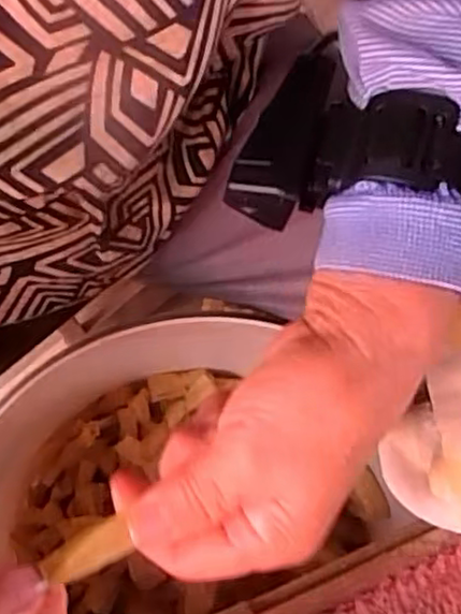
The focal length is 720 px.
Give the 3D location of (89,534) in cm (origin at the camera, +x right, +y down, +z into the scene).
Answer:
(-5.1, 8.1, 25.5)

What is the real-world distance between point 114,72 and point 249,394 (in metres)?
0.12

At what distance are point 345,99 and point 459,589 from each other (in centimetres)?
24.0

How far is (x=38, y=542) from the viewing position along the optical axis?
0.51 metres

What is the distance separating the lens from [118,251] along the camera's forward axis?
360 mm

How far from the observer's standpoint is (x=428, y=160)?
264mm

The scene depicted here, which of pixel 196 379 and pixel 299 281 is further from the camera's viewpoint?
pixel 196 379

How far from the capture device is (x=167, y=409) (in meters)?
0.55

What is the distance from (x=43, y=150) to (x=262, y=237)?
0.15m

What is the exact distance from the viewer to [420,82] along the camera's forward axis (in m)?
0.27

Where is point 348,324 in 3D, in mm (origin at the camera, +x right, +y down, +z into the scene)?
(41, 6, 256)

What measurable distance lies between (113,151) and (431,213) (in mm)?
117

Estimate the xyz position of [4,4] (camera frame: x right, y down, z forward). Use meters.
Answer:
(-0.068, -0.092, 0.217)

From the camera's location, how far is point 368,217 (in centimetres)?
26.9

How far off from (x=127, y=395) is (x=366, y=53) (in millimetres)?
336

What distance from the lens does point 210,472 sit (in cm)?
25.0

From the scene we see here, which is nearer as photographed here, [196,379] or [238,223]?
[238,223]

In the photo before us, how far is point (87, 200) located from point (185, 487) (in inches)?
5.72

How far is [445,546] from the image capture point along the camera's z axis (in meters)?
0.36

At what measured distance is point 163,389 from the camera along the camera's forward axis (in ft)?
1.79
